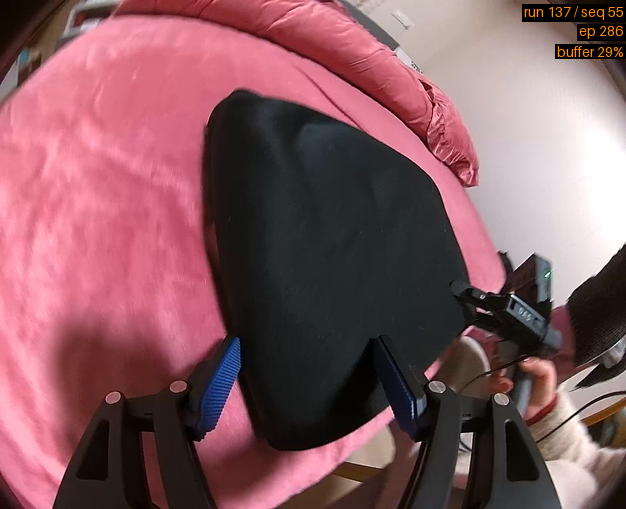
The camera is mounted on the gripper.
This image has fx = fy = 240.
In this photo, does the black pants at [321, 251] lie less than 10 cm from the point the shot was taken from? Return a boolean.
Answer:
false
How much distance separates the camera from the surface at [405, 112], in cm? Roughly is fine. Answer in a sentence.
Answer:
It's about 69 cm away.
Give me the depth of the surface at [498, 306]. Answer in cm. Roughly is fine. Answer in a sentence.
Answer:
The surface at [498, 306] sits about 18 cm away.
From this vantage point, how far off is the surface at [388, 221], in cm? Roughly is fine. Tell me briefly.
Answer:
Roughly 19 cm.
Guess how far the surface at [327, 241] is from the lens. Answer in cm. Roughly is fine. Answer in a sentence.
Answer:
I'd say 15 cm.
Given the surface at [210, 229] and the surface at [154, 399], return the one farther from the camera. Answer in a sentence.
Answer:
It's the surface at [210, 229].
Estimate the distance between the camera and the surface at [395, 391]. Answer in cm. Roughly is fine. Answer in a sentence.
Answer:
It's about 9 cm away.
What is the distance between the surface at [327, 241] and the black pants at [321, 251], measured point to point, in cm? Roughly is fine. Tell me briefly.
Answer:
About 1 cm, straight-line.
